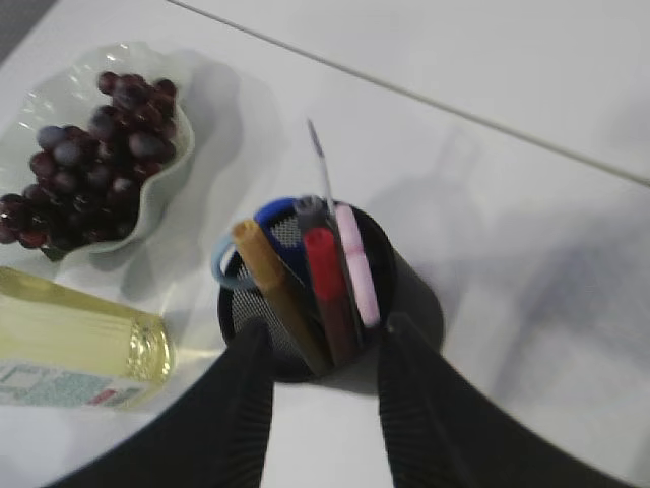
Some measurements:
**Side of the holder at pixel column 401, row 289 with respect to the end effector: left or right? Tell me briefly.**
Right, I think.

**How deep is the holder at pixel column 401, row 289 relative to the fingertips, in the gripper's pointing direction? Tell me briefly.**
Estimated 0.074 m.

